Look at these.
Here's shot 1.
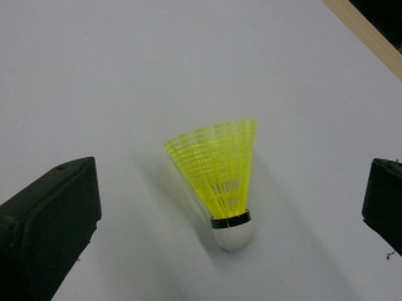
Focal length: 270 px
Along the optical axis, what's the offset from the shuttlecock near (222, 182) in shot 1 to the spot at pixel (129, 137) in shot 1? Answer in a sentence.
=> The depth gap between the shuttlecock near (222, 182) in shot 1 and the farther spot at pixel (129, 137) in shot 1 is 0.041 m.
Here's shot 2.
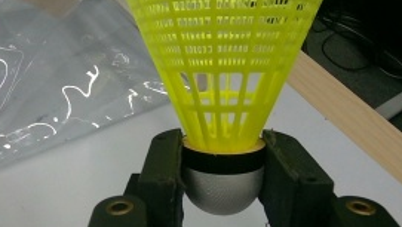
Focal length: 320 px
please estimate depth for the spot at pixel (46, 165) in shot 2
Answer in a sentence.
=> The estimated depth of the spot at pixel (46, 165) in shot 2 from the camera is 0.259 m.
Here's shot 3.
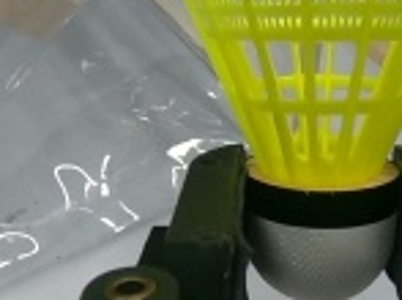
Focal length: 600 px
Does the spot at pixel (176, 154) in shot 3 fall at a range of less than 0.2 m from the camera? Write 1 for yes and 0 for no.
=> 0
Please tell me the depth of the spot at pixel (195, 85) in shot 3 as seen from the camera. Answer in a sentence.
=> The camera sees the spot at pixel (195, 85) in shot 3 at a depth of 0.381 m.
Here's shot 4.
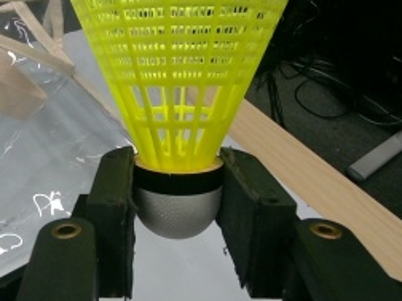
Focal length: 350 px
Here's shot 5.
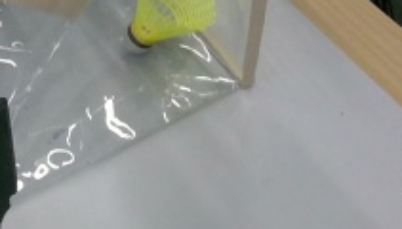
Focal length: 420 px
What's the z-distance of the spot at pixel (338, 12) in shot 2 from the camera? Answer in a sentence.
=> The scene depth at the spot at pixel (338, 12) in shot 2 is 1.870 m.
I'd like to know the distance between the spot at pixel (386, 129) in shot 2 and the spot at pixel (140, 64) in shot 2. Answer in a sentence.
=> The spot at pixel (386, 129) in shot 2 and the spot at pixel (140, 64) in shot 2 are 0.304 m apart.
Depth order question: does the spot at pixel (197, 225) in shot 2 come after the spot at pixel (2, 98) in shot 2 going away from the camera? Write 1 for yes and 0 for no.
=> 0
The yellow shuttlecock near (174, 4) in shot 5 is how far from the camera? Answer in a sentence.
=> The yellow shuttlecock near (174, 4) in shot 5 has a depth from the camera of 0.319 m.
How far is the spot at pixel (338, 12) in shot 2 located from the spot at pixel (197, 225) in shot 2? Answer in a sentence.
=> The 3D distance between the spot at pixel (338, 12) in shot 2 and the spot at pixel (197, 225) in shot 2 comes to 1.914 m.
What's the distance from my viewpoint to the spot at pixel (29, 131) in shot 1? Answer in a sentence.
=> Seen from the camera, the spot at pixel (29, 131) in shot 1 lies at a depth of 0.191 m.
